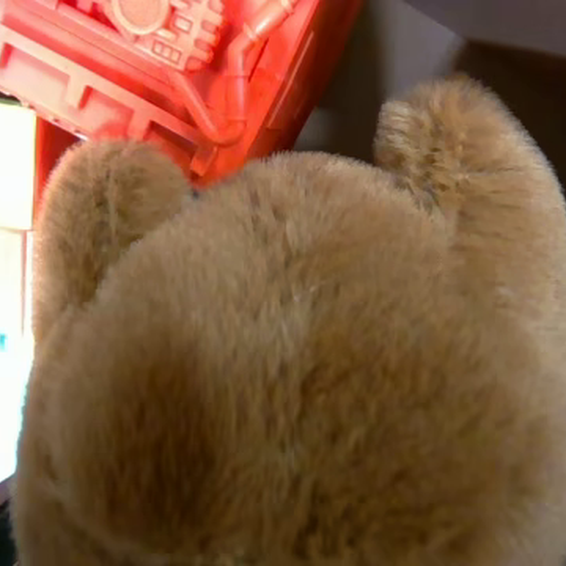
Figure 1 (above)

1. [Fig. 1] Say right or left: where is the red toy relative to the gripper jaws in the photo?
left
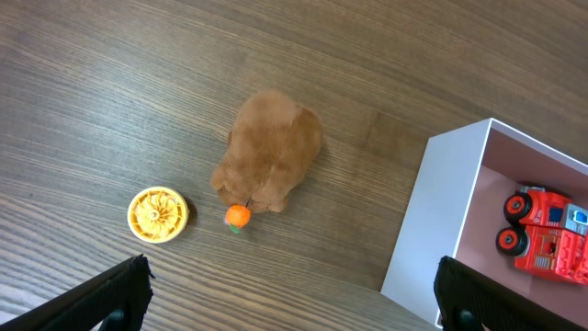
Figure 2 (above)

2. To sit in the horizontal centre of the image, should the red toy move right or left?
left
